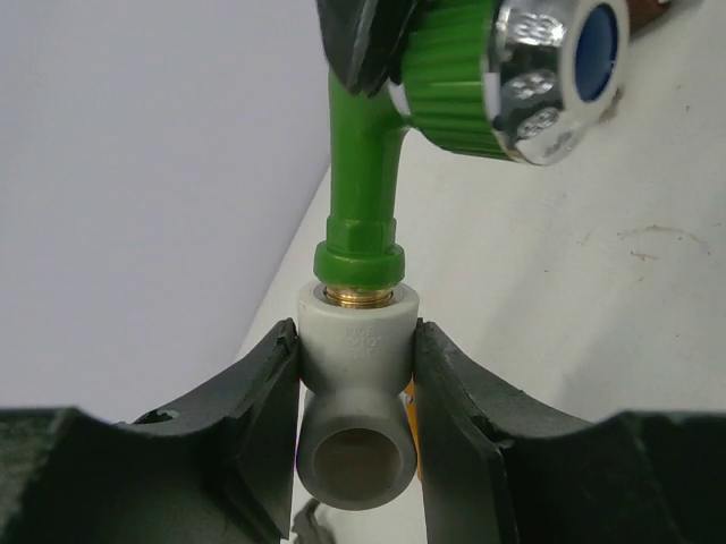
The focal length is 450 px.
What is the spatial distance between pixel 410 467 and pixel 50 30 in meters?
0.571

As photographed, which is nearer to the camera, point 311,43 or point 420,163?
point 420,163

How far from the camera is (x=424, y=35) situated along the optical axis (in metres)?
0.078

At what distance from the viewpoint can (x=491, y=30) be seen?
0.068 metres

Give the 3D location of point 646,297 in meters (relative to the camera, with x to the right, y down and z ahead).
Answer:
(0.143, 0.009, 0.225)

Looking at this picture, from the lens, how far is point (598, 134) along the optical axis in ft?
0.913

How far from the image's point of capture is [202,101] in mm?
539

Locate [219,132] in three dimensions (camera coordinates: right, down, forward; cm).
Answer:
(-18.5, -18.7, 56.2)

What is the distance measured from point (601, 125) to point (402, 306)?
0.768ft

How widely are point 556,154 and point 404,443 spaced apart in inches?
3.04

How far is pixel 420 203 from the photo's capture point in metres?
0.419

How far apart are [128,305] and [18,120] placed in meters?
0.250

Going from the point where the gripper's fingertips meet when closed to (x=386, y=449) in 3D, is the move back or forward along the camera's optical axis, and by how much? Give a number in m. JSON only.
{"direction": "back", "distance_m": 0.031}

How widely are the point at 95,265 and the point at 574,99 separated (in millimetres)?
627

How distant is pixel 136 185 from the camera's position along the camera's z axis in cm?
55.0

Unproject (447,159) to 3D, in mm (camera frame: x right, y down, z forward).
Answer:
(75, -109, 405)

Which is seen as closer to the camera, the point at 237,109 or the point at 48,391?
the point at 237,109

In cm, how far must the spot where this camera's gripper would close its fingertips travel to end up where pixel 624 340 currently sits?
15.6

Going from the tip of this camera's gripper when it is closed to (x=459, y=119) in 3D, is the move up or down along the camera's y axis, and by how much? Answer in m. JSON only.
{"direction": "up", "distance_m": 0.045}

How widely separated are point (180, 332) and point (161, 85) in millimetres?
337

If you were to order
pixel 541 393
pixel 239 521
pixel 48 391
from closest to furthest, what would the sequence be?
pixel 239 521 → pixel 541 393 → pixel 48 391

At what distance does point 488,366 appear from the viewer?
0.962 feet

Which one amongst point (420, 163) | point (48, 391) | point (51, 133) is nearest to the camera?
point (420, 163)

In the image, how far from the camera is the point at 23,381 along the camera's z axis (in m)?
0.593

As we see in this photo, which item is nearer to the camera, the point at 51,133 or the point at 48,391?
the point at 51,133

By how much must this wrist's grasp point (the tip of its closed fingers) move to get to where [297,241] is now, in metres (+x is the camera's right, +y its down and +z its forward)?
(-0.096, -0.071, 0.496)

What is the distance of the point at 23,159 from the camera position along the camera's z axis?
1.617 feet
